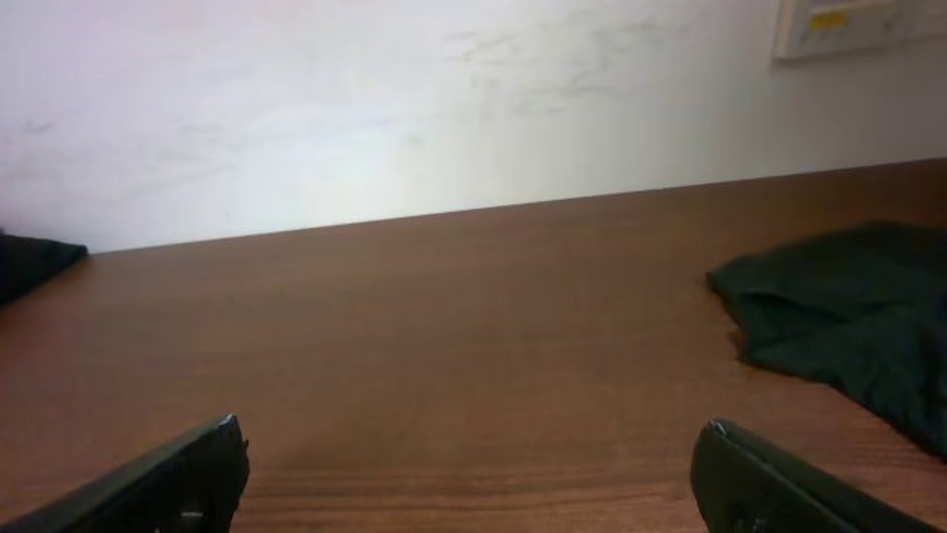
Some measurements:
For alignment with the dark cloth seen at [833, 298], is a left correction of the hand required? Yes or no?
No

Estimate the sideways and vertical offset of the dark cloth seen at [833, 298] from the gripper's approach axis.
Right by 28.5 centimetres / down by 10.8 centimetres

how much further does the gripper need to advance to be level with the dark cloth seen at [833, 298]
26.0 centimetres

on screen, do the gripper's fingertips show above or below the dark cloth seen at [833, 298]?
Below

